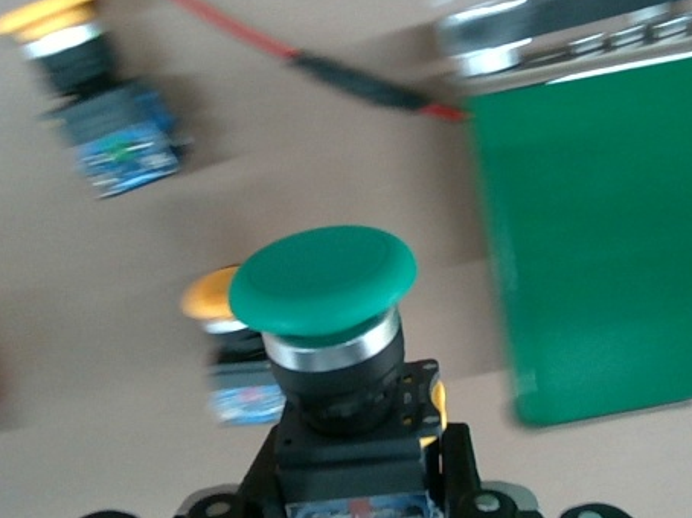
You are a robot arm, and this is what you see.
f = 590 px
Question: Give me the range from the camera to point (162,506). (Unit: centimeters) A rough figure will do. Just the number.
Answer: 38

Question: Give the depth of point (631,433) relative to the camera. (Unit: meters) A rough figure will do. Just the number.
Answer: 0.35

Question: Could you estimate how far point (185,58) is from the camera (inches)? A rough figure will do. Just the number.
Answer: 10

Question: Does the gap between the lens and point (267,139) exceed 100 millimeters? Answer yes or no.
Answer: yes

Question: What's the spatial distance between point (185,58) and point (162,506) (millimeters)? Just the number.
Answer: 273

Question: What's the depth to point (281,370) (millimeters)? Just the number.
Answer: 125

